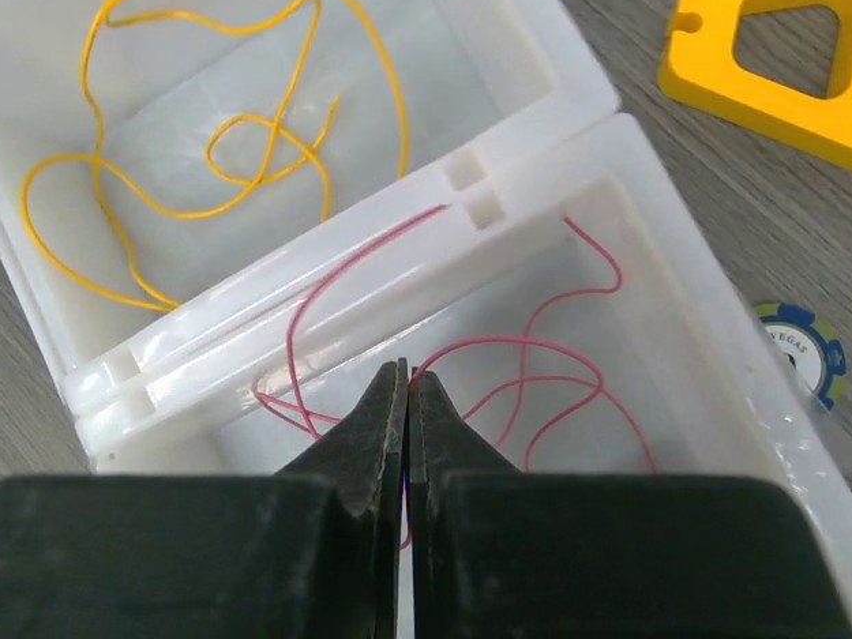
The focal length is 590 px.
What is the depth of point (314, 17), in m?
0.207
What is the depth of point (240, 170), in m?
0.213
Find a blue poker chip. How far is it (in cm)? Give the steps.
Location: (803, 333)
Edge pixels: (779, 303), (843, 388)
Size in the image = sqrt((843 - 779)**2 + (388 - 303)**2) = 106 px
Actual size ~ 3.2 cm
Depth = focal length * actual size / size in the image = 590 * 3.2 / 106 = 17.8 cm
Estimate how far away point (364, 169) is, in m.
0.205
